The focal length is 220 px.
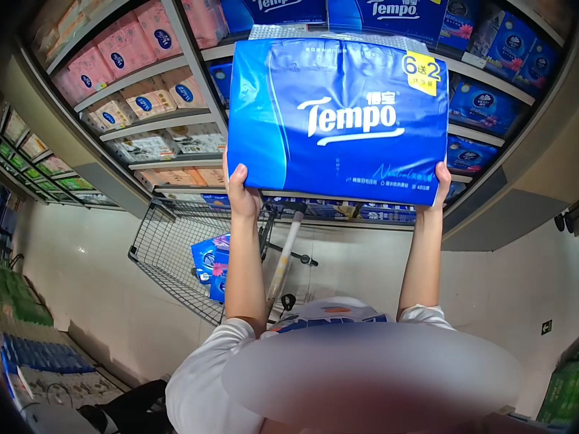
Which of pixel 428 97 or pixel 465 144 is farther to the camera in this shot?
pixel 465 144

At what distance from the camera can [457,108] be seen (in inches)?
21.80

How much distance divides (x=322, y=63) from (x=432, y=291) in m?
0.45

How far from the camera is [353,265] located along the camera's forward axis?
4.726ft

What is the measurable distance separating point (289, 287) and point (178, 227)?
0.84 m

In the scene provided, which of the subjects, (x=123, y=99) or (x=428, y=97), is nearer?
(x=428, y=97)

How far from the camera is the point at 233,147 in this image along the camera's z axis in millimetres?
304

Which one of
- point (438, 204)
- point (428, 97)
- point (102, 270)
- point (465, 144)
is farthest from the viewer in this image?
point (102, 270)

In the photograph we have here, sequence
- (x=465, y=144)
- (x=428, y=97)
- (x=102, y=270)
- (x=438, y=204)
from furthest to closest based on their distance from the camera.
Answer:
(x=102, y=270)
(x=465, y=144)
(x=438, y=204)
(x=428, y=97)

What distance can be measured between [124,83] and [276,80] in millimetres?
829

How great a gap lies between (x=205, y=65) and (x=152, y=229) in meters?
0.88

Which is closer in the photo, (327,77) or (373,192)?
(327,77)

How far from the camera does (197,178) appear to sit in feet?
4.16

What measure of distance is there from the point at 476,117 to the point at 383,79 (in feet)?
2.21

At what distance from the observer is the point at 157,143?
99.6cm

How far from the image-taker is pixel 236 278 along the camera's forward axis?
1.319 ft

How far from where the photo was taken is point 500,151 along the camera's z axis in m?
0.61

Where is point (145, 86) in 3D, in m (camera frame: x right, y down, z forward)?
(-0.607, -0.538, 0.661)

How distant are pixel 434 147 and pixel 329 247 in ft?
4.38

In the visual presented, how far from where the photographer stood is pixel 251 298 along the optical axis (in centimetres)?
41.1

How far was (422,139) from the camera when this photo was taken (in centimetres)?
25.6

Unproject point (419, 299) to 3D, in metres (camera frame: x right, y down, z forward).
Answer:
(0.262, 0.169, 0.377)

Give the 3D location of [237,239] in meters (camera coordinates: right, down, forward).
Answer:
(-0.092, 0.039, 0.386)
